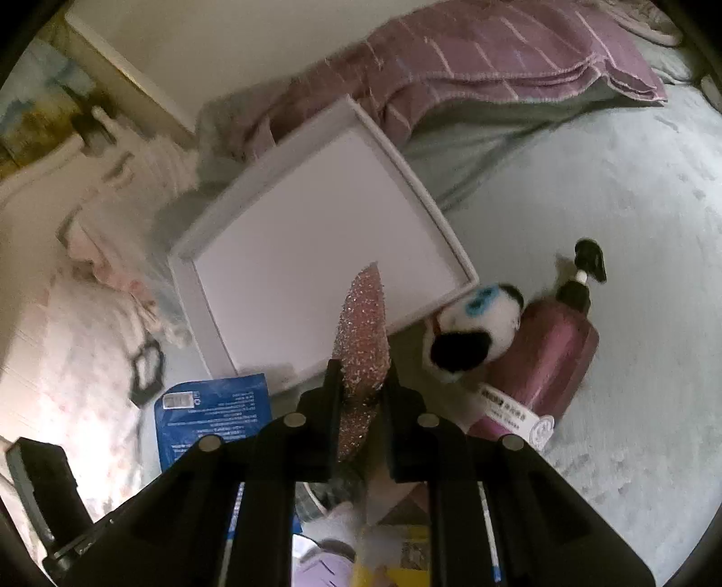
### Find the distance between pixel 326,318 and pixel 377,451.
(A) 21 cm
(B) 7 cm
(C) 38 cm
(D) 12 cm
(D)

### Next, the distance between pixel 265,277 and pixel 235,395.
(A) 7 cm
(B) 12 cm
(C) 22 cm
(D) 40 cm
(B)

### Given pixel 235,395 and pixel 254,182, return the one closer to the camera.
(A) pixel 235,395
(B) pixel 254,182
(A)

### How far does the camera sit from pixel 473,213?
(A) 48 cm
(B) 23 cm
(B)

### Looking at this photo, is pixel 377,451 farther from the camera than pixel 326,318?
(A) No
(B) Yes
(A)

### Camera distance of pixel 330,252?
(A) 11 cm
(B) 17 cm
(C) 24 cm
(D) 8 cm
(C)

